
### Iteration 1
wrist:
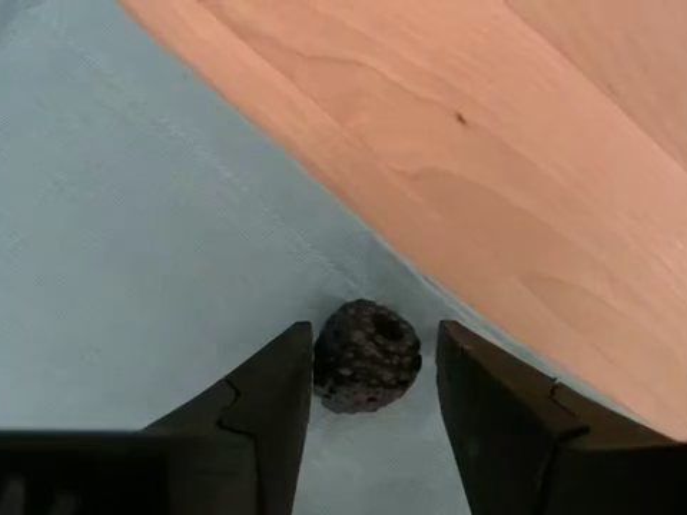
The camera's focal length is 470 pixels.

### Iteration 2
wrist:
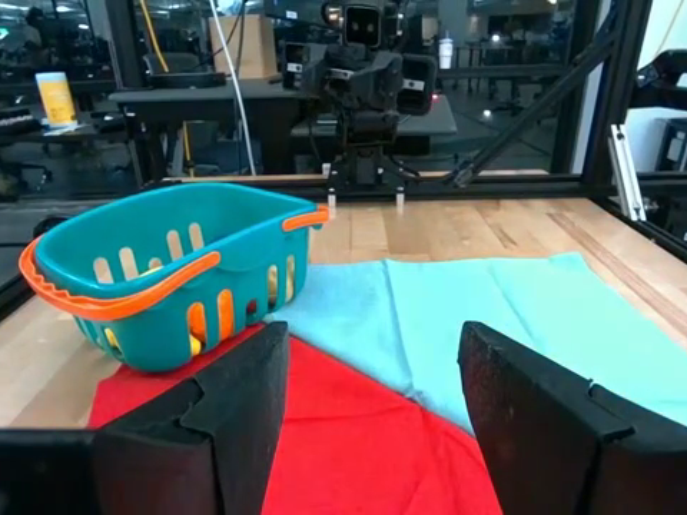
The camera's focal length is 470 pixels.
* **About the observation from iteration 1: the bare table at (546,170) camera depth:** 0.11 meters
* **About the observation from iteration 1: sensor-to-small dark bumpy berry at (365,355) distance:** 0.10 meters
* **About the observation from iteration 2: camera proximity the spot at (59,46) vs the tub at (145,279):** the tub at (145,279)
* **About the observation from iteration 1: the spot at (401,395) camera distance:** 0.10 meters
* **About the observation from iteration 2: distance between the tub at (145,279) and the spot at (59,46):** 4.03 meters
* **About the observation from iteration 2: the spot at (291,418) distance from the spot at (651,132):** 3.67 meters
